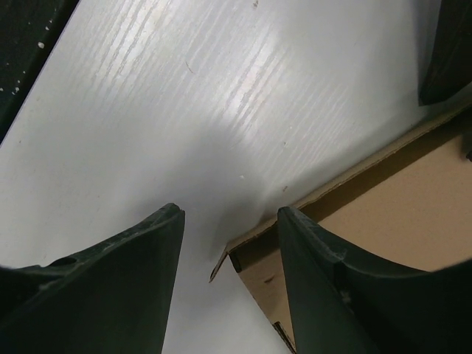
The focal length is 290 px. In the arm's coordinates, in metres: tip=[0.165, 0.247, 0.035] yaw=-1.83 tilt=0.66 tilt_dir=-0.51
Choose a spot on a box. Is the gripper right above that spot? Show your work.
Box: pixel (400, 204)
Spot straight below the gripper: (222, 196)
Error right in the picture ≈ 0.096 m
Error up in the picture ≈ 0.001 m
Picture right, in the arm's axes = (cos(yaw), sin(yaw)) = (cos(-1.83), sin(-1.83)) = (-0.256, -0.967)
Picture up, in the arm's axes = (-sin(yaw), cos(yaw)) = (0.967, -0.256)
Move = error right × picture right + error up × picture up = 0.096 × (-0.256, -0.967) + 0.001 × (0.967, -0.256) = (-0.024, -0.093) m
New position = tip + move = (0.165, 0.247) + (-0.024, -0.093) = (0.141, 0.154) m
Length of the move = √((-0.024)² + (-0.093)²) = 0.096 m
Lined up (within 0.02 m)? 0.096 ≥ 0.02, so no
